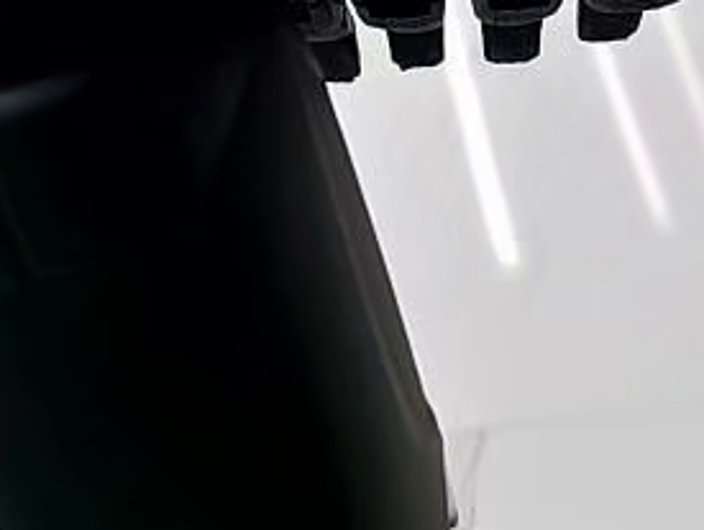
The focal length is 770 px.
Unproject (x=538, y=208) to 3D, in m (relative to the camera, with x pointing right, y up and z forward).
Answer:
(0.189, 0.056, 0.759)

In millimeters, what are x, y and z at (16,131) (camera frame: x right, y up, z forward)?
(-20, 8, 49)

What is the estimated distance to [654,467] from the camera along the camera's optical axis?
712mm

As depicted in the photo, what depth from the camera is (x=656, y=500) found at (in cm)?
71.4

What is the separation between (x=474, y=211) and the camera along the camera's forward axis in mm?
813

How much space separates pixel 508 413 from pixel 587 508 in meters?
0.120

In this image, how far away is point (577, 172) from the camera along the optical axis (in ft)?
2.383

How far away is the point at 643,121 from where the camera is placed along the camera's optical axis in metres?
0.674

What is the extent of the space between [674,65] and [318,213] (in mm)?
678

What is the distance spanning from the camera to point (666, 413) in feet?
2.284

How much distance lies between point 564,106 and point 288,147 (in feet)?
2.354

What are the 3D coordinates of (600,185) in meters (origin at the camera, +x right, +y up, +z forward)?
(0.237, 0.075, 0.711)

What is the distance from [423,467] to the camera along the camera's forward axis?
0.072 metres

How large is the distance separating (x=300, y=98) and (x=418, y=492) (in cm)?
3.6

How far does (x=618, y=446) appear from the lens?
0.733 metres

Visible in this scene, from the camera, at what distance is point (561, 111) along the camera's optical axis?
0.729 metres

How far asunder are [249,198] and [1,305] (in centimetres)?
1.7
